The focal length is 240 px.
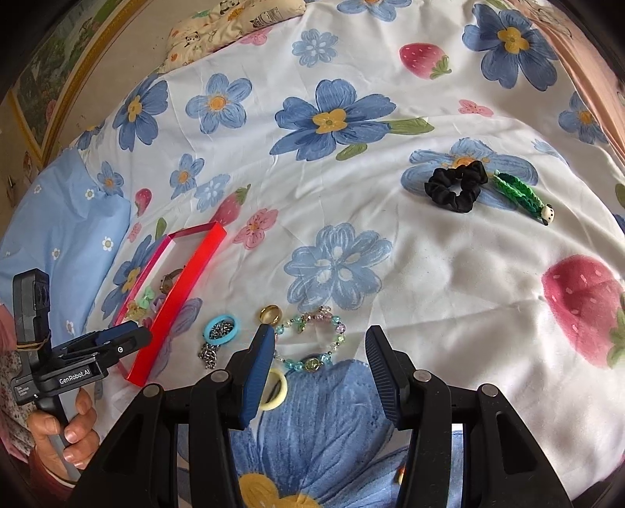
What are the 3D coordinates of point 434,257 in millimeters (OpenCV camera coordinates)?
(103, -9, 194)

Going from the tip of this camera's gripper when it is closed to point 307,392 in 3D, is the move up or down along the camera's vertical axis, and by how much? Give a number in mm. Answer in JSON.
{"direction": "down", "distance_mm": 54}

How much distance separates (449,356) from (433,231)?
0.395ft

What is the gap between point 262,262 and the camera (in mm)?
287

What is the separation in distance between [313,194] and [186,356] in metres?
0.265

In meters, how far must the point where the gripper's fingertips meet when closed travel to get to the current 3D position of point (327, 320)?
0.070

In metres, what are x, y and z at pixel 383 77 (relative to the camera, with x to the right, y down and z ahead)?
(0.151, -0.433, 0.404)

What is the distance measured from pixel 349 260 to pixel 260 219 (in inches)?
7.00

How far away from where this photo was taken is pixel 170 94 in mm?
426

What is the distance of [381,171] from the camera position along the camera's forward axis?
29.5 cm

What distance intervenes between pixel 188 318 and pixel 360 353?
23.0cm

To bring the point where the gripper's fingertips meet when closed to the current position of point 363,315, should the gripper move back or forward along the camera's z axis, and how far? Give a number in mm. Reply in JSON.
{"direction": "forward", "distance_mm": 59}

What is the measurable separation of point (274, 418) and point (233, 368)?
3.81 inches

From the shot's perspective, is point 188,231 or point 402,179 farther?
point 188,231

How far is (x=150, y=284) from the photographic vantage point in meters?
0.421

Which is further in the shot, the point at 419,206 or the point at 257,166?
the point at 257,166

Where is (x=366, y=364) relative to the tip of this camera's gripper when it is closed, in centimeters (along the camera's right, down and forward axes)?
(3.3, 3.2, 2.8)

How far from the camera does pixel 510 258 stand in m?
0.156

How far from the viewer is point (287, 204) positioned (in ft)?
1.105

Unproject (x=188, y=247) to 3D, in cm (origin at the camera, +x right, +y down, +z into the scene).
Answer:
(-25.3, -3.9, 42.2)

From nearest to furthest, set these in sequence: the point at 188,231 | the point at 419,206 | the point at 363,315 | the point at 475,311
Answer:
1. the point at 475,311
2. the point at 363,315
3. the point at 419,206
4. the point at 188,231

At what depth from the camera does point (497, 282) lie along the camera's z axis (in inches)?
5.95

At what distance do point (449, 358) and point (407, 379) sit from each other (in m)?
0.084

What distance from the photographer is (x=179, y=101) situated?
44.4 cm

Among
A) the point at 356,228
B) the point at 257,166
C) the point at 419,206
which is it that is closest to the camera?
the point at 419,206

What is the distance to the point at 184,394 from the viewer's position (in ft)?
0.223

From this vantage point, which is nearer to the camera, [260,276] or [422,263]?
[422,263]
